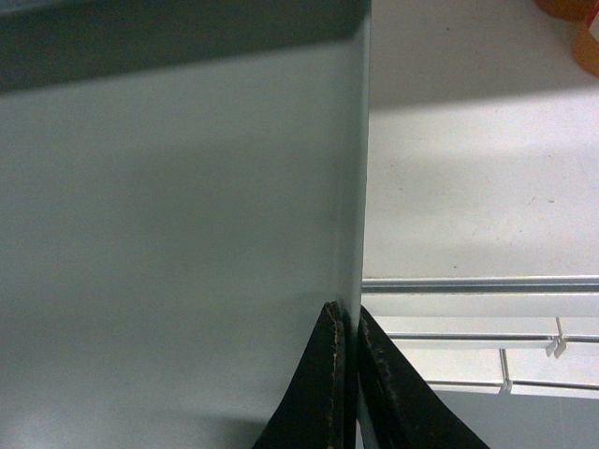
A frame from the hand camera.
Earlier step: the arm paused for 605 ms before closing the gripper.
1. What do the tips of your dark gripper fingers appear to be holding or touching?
The edge of a grey panel
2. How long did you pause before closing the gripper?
605 ms
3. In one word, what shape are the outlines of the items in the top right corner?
Round
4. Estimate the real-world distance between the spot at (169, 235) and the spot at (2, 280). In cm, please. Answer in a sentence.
The vector from the spot at (169, 235) to the spot at (2, 280) has a length of 6.9 centimetres.
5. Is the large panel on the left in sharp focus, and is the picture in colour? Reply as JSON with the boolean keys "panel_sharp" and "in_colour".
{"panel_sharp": false, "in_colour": true}
